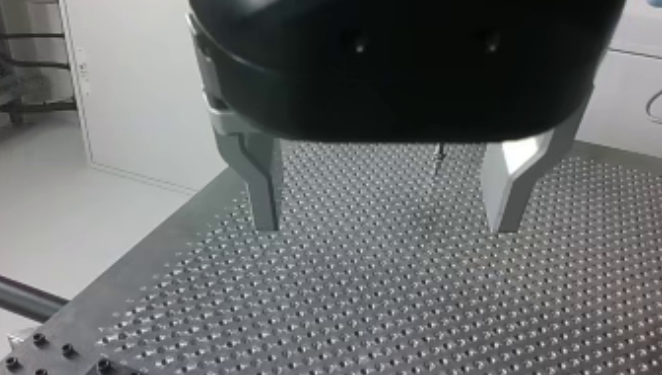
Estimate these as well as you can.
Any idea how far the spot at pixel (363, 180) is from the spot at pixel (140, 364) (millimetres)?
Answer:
386
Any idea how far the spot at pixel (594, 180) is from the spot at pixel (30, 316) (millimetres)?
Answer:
725
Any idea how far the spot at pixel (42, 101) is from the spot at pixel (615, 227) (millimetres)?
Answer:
2421
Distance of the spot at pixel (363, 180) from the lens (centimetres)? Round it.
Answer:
80
